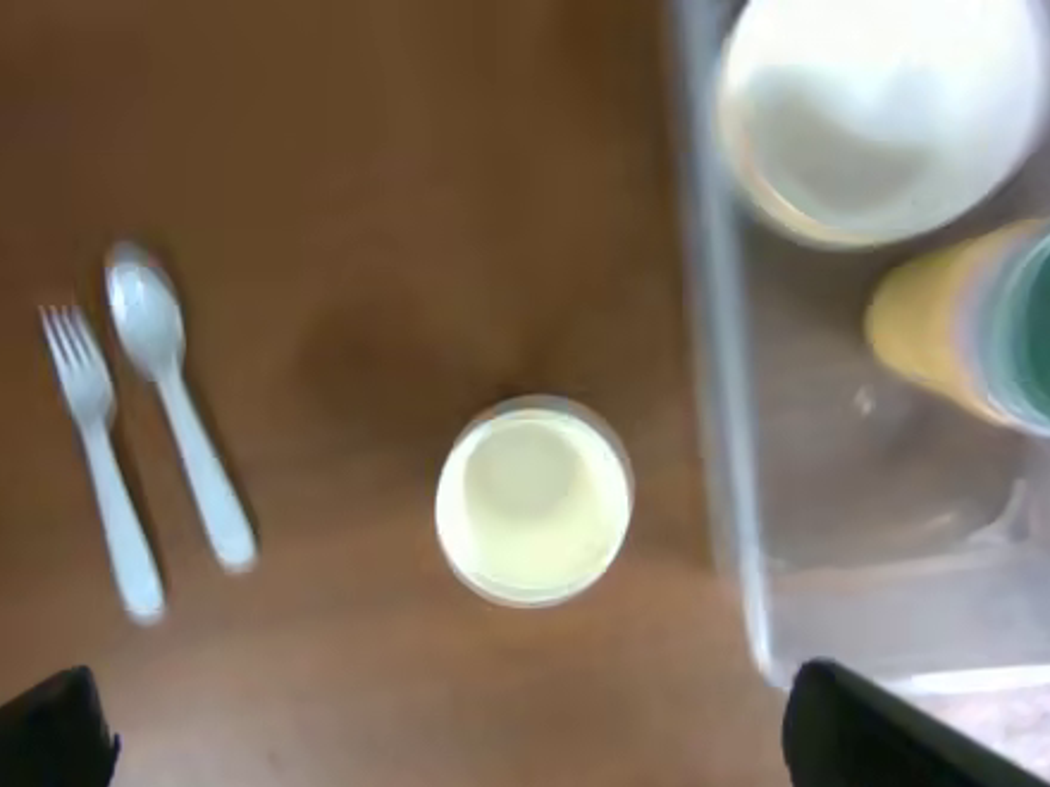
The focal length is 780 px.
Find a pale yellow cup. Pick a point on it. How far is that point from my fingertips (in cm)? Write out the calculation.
Where the fingertips would meet: at (449, 706), depth ≈ 9.5 cm
Pale yellow cup: at (530, 499), depth ≈ 31.4 cm
Ahead = object depth − fingertip depth = 31.4 − 9.5 = 21.9 cm
Right of the fingertips ≈ 3.1 cm
Down from the fingertips ≈ -0.7 cm
Straight-line distance = √(ahead² + right² + down²) = √(21.9² + 3.1² + (-0.7)²) = 22.1 cm
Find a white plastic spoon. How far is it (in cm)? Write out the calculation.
Location: (177, 409)
Opposite edges: (124, 244), (230, 571)
Span in pixels = √((230 − 124)² + (571 − 244)²) = 344 px
Physical span ≈ 17.4 cm
Distance from the camera = focal length × physical span / span in pixels = 780 × 17.4 / 344 = 39.5 cm
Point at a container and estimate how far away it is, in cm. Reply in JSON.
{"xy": [717, 358], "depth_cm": 37.7}
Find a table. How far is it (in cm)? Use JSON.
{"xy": [404, 194], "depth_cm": 37.6}
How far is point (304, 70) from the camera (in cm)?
37.2
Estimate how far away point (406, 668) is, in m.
0.406
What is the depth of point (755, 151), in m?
0.302
